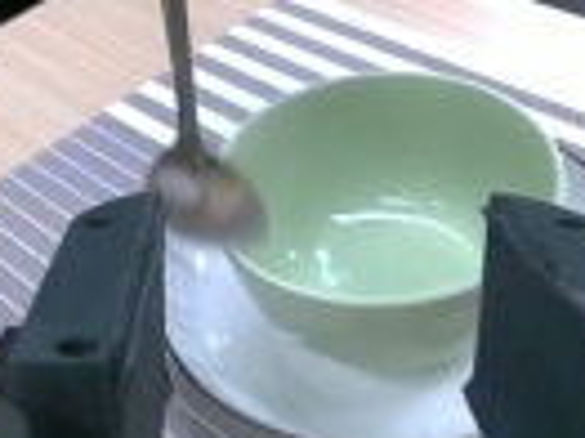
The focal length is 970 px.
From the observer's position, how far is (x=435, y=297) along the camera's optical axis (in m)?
0.293

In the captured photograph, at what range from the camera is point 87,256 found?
8.8cm

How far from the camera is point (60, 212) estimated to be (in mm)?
457

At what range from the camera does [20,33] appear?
58.6 centimetres

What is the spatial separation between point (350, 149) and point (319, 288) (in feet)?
0.189

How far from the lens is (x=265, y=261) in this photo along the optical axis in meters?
0.373

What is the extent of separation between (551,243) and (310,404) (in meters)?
0.264

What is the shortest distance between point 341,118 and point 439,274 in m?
0.072

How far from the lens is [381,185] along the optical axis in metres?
0.396

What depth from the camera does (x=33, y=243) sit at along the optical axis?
443 mm

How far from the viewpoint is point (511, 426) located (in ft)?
0.317

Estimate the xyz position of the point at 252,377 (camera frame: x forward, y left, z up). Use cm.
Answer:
(35.9, 1.5, -5.9)

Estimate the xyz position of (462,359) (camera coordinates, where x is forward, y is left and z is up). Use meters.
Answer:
(0.354, -0.061, -0.051)

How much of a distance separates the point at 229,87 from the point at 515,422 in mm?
433

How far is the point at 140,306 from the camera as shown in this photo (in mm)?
84

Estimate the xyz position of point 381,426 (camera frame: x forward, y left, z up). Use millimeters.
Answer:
(336, -30, -71)
